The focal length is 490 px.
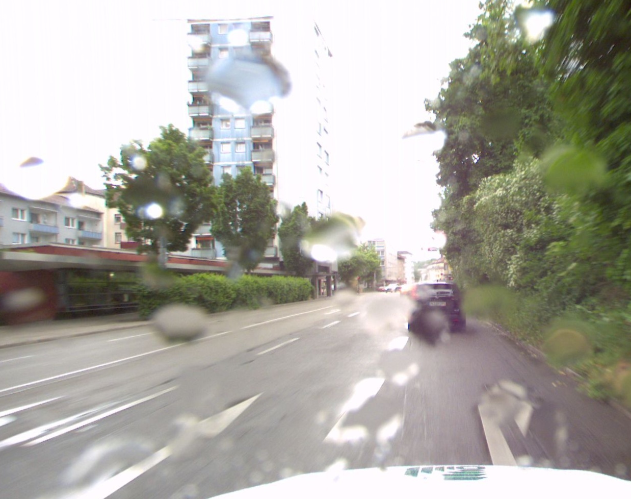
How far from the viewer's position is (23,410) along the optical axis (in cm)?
720

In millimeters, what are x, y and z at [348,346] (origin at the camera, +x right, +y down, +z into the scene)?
(870, 2288, 11825)

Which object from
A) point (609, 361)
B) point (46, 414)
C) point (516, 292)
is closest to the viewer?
point (609, 361)

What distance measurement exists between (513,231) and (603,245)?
24.4 feet

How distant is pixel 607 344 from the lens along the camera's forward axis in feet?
21.9

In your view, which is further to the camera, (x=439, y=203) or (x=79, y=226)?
(x=79, y=226)

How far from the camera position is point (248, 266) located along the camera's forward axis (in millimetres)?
42228

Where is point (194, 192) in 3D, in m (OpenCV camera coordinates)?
(-5.69, -2.78, 27.65)

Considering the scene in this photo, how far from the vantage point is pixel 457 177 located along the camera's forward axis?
69.5 feet

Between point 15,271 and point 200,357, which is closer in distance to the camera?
point 200,357

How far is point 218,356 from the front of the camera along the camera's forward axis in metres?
11.4

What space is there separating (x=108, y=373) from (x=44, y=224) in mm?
67220

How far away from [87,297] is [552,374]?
2841cm

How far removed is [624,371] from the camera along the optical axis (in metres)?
5.54

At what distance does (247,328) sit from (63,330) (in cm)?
844

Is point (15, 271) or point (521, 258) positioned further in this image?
point (15, 271)

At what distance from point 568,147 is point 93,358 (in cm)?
1079

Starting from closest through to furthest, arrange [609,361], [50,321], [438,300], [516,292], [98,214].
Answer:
[609,361]
[438,300]
[516,292]
[50,321]
[98,214]

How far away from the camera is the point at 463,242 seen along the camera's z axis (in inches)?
1102

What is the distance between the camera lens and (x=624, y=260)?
231 inches

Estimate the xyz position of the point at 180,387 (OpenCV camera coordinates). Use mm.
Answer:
(-1923, 2082, 8142)

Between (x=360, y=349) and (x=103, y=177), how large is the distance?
21.2 meters

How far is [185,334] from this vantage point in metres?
16.9
